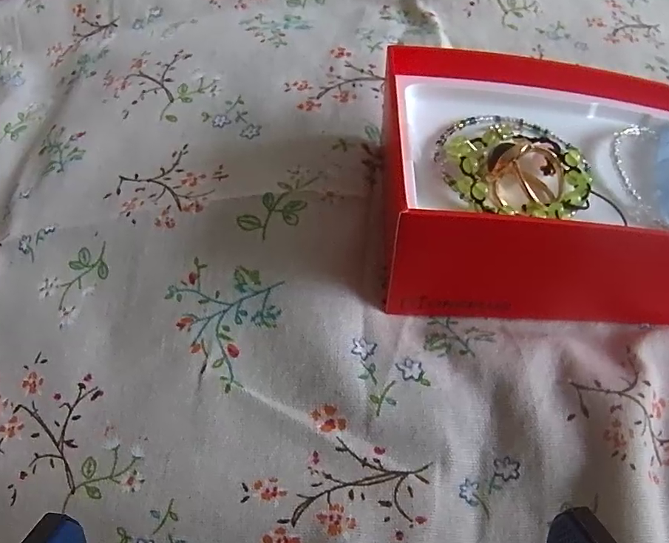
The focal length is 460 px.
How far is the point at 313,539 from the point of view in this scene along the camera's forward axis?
0.503 ft

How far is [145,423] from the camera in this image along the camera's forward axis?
0.581 ft

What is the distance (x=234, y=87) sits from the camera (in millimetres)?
276

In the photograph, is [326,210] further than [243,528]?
Yes

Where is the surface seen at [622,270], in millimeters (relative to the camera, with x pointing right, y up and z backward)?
(99, 3, -168)

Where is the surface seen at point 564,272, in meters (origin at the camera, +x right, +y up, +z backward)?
(0.077, 0.001, -0.172)

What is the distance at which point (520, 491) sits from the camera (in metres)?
0.162

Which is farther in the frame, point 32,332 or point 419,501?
point 32,332

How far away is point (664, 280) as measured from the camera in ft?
0.561

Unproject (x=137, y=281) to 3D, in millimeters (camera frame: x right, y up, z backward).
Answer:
(-80, -3, -212)

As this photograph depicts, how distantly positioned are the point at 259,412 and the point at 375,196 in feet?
0.338

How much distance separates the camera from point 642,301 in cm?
18.2

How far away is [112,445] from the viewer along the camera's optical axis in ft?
0.566

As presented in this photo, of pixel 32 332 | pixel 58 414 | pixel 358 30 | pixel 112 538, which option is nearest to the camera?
pixel 112 538

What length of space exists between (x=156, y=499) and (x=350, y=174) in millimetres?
154

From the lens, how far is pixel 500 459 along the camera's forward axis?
0.554 ft

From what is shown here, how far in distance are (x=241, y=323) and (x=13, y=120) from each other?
253mm

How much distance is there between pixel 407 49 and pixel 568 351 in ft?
0.438

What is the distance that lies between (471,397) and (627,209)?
9.5 cm

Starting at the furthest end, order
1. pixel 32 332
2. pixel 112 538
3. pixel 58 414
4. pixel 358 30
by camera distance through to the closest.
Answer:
pixel 358 30, pixel 32 332, pixel 58 414, pixel 112 538

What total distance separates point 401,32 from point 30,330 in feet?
0.832

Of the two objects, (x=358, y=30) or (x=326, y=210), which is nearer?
(x=326, y=210)

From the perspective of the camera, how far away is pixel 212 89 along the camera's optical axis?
276 millimetres
